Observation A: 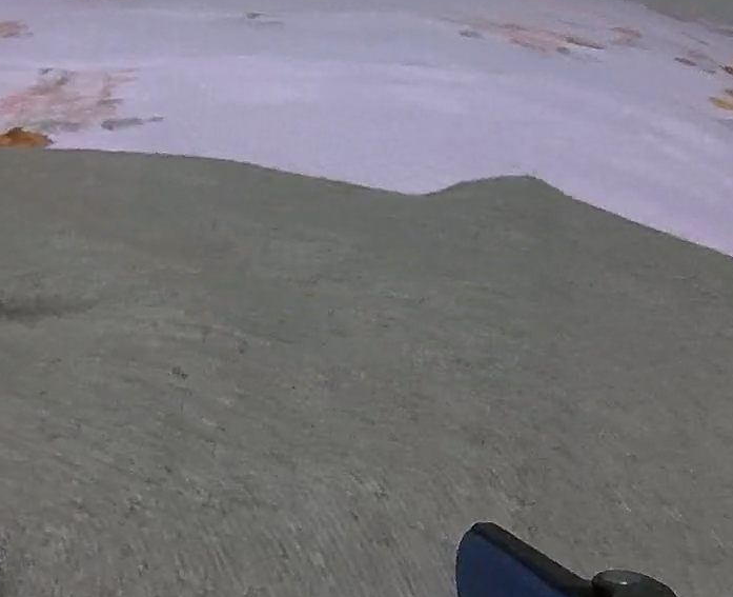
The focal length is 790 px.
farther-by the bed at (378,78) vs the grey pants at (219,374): 32.9 cm
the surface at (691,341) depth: 22.6 cm
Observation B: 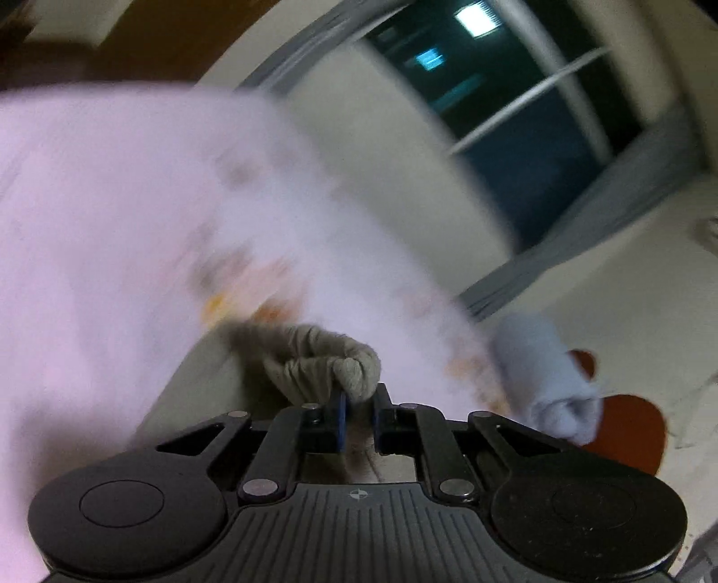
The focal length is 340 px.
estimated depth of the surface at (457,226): 176.4 cm
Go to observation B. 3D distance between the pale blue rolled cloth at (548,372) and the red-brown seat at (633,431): 61.6 cm
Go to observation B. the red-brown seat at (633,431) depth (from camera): 108.6 cm
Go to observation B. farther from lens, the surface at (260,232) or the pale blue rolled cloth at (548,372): The pale blue rolled cloth at (548,372)
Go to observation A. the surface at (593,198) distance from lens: 37.6 cm
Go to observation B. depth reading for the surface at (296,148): 92.4 cm
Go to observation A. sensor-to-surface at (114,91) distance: 45.9 cm
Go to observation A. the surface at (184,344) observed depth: 20.0 cm
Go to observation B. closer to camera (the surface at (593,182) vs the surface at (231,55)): The surface at (231,55)
